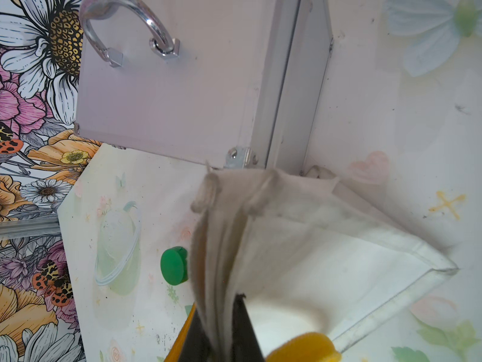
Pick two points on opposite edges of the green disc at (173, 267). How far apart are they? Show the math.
True size ≈ 4.4 cm
Opposite edges: (173, 247), (174, 285)
Size in the image = sqrt((174 - 173)^2 + (285 - 247)^2) = 38 px
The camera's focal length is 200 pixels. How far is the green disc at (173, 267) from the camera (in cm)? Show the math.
Depth = focal length * true size / size in the image = 200 * 4.4 / 38 = 23.2 cm
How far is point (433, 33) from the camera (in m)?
0.194
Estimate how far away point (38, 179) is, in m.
0.555
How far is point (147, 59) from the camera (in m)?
0.190
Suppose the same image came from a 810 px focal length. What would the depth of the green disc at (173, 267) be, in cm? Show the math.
Depth = focal length * true size / size in the image = 810 * 4.4 / 38 = 93.8 cm
